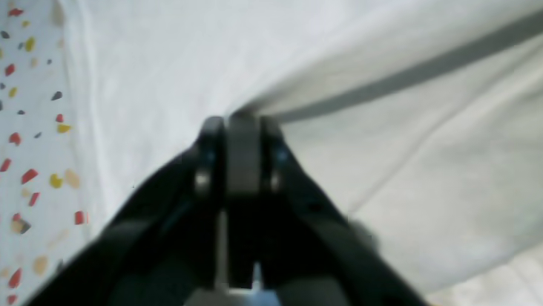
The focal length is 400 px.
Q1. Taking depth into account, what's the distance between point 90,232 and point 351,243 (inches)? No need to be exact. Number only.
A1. 7

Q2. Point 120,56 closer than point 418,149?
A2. Nope.

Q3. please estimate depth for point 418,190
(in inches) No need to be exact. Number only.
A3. 6

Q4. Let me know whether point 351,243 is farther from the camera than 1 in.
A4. Yep.

